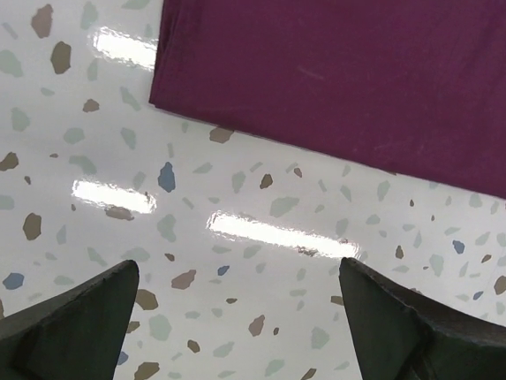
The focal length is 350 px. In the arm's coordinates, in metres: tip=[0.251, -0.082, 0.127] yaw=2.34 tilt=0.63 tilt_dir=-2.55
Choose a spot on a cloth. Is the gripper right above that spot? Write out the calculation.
Cloth: pixel (412, 84)
Spot straight below the gripper: (225, 204)
Gap right in the image ~ 0.143 m
Gap up in the image ~ 0.090 m
Image right, in the arm's axes = (cos(yaw), sin(yaw)) = (cos(2.34), sin(2.34)) = (-0.696, 0.718)
Image up, in the arm's axes = (-sin(yaw), cos(yaw)) = (-0.718, -0.696)
Move = gap right * image right + gap up * image up = 0.143 * (-0.696, 0.718) + 0.090 * (-0.718, -0.696) = (-0.164, 0.040) m
Target = tip + move = (0.251, -0.082) + (-0.164, 0.040) = (0.087, -0.042) m
Distance to move = sqrt((-0.164)**2 + 0.040**2) = 0.169 m
Lined up (within 0.02 m)? 0.169 >= 0.02, so no
